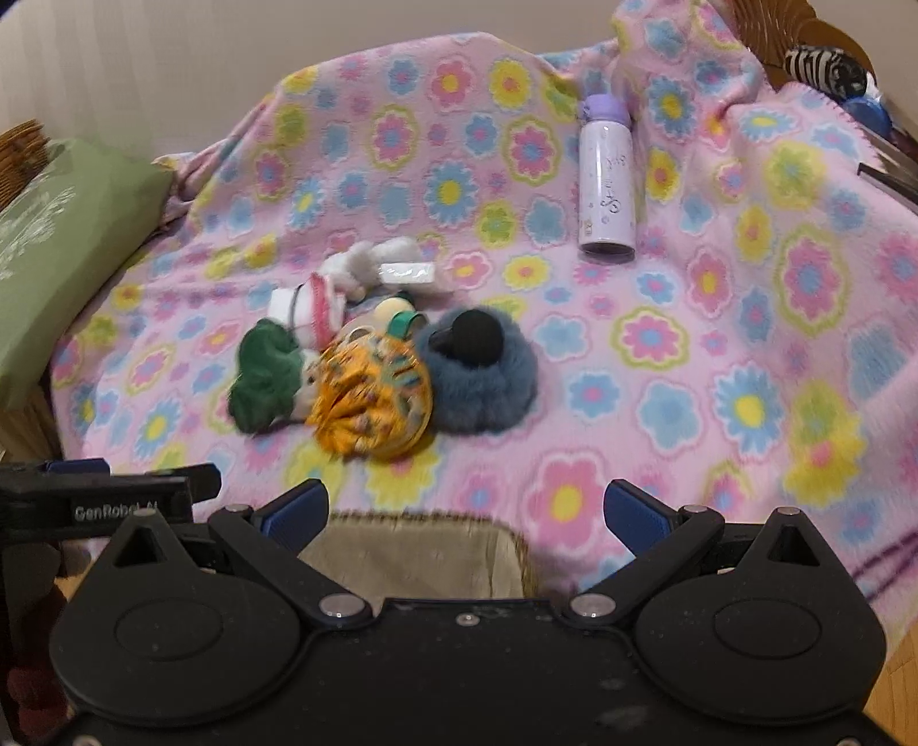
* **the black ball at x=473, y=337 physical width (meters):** 0.038
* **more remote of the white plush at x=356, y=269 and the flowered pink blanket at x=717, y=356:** white plush
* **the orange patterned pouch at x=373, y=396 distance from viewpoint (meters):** 0.258
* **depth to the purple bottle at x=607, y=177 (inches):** 16.0
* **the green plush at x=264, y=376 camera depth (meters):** 0.290
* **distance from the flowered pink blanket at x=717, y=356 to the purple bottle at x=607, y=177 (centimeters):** 22.5
